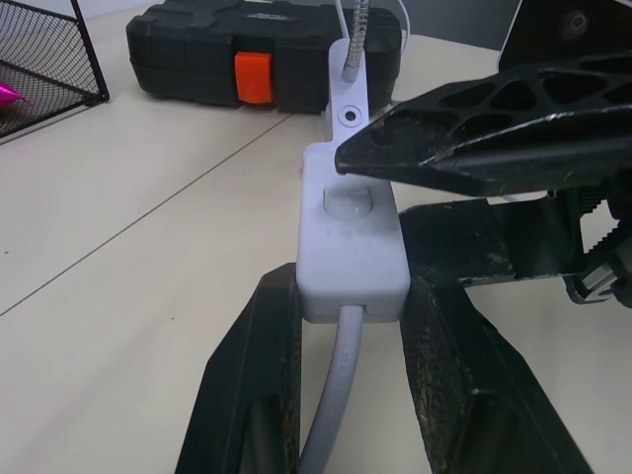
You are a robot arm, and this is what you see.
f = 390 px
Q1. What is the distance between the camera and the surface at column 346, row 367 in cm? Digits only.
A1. 7.9

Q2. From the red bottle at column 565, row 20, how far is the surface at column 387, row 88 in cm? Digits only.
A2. Red bottle not visible.

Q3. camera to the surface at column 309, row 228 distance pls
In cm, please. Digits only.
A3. 9.1

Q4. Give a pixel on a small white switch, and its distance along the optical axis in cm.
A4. column 351, row 237, 8.8 cm

